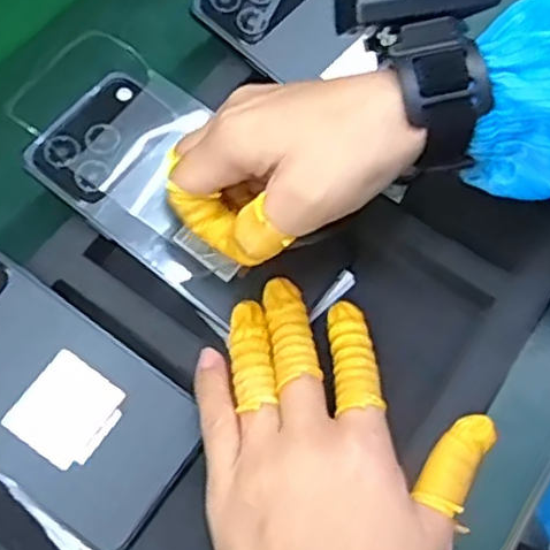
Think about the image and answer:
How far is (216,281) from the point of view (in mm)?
362

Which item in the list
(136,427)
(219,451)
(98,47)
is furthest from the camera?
(98,47)

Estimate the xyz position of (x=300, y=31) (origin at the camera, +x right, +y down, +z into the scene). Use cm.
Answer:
(1.4, -13.6, 40.8)

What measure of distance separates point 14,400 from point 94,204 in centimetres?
9.9

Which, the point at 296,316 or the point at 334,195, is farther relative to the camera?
the point at 296,316

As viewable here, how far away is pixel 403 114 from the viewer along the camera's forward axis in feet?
0.951

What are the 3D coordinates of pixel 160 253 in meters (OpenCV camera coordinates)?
(-0.056, -0.011, 0.363)

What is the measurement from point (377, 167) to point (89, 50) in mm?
182

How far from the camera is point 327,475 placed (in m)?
0.281

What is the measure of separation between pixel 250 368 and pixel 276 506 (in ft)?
0.226

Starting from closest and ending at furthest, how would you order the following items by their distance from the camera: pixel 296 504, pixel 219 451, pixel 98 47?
pixel 296 504, pixel 219 451, pixel 98 47

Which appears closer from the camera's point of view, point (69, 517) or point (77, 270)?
point (69, 517)

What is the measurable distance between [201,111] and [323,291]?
4.53 inches

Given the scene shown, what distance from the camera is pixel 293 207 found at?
285 millimetres

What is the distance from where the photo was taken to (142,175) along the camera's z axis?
0.375 meters

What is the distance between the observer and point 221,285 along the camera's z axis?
362 mm

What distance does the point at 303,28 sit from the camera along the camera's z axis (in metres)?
0.409

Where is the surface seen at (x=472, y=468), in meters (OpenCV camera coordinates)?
(0.080, 0.079, 0.305)

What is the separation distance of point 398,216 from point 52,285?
17.4cm

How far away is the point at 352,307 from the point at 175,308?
0.084 meters

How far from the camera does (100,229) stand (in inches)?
14.30

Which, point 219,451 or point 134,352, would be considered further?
point 134,352

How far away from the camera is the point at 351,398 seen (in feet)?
1.023
